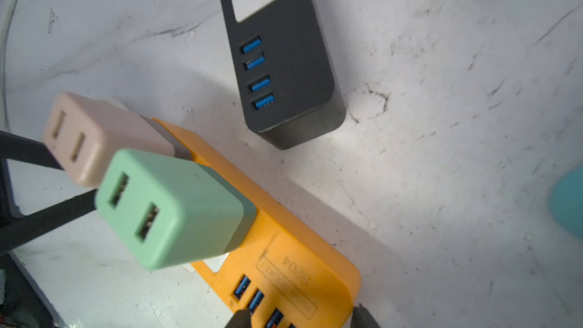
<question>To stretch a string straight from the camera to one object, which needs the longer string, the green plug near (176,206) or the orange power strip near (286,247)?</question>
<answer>the orange power strip</answer>
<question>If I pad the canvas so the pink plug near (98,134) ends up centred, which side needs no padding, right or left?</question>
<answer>right</answer>
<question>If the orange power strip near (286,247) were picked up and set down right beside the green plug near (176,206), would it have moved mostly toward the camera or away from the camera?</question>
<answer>toward the camera</answer>
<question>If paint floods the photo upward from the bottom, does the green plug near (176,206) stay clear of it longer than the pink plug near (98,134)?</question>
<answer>no</answer>
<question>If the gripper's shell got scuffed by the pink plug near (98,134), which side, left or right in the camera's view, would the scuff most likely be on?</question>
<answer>left</answer>
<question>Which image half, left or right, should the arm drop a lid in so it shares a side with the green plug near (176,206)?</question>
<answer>left</answer>
